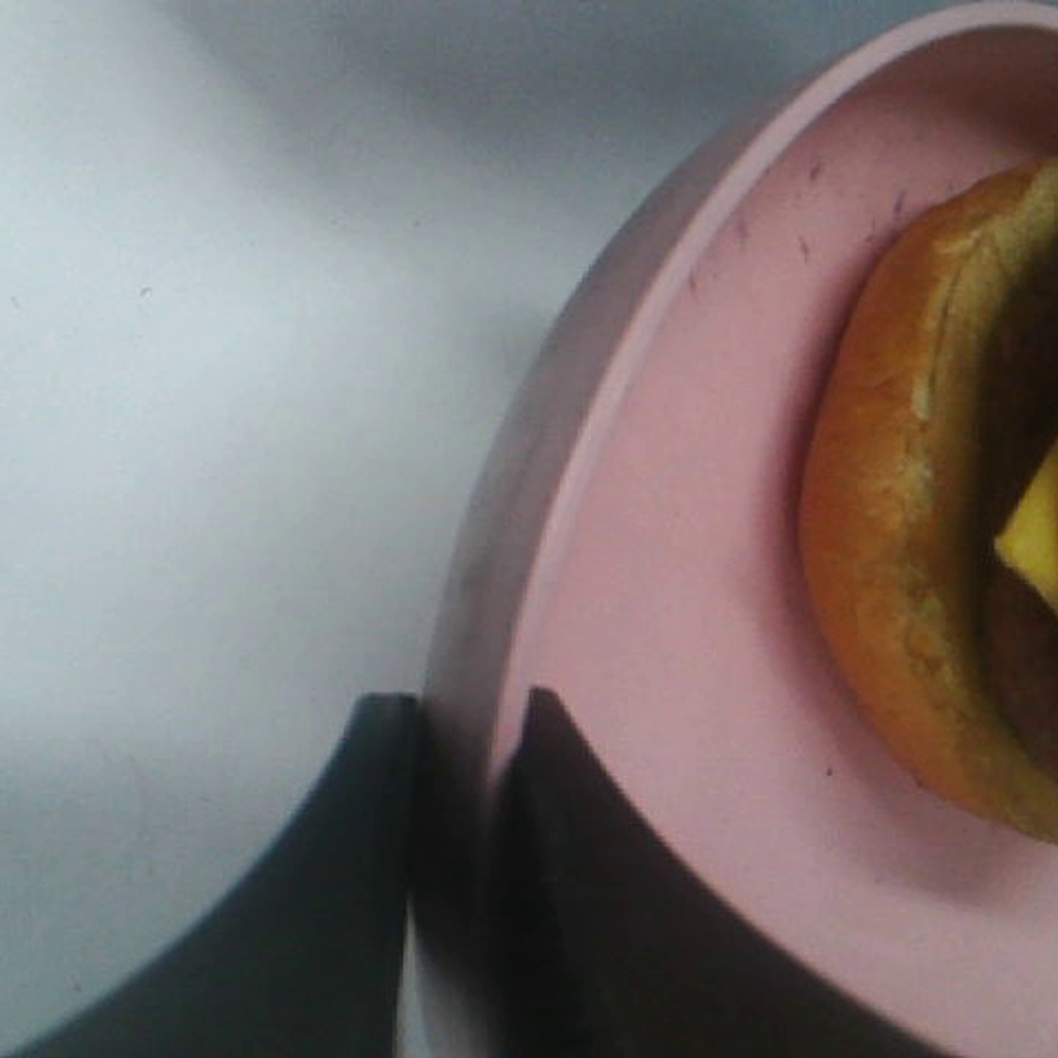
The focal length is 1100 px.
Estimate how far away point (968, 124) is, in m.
0.166
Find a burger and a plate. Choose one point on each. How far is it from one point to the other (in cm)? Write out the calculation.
Burger: pixel (948, 596), depth: about 14.9 cm
Plate: pixel (671, 574), depth: about 15.1 cm
Gap in the image plane: about 3.7 cm
Depth gap = 15.1 - 14.9 = 0.2 cm
Distance = sqrt(gap in the image plane^2 + depth gap^2) = sqrt(3.7^2 + 0.2^2) = 3.7 cm
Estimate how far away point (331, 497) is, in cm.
26.0
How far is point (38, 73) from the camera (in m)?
0.218
